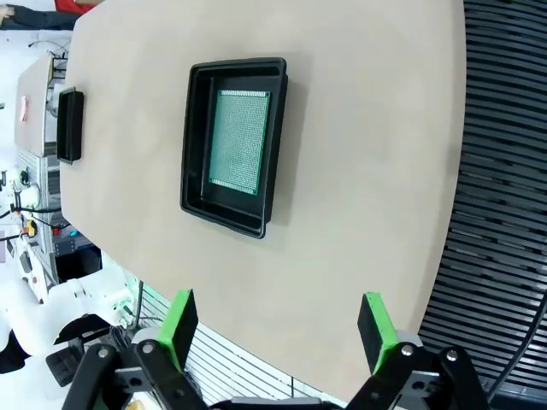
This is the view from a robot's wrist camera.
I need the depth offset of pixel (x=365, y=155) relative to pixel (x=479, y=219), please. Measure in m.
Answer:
0.069
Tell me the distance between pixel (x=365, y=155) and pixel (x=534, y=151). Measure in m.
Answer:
0.159
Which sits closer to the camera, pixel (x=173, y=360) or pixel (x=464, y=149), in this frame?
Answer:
pixel (x=173, y=360)
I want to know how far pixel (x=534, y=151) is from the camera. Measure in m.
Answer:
0.174
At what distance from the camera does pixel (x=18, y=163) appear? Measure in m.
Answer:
1.778
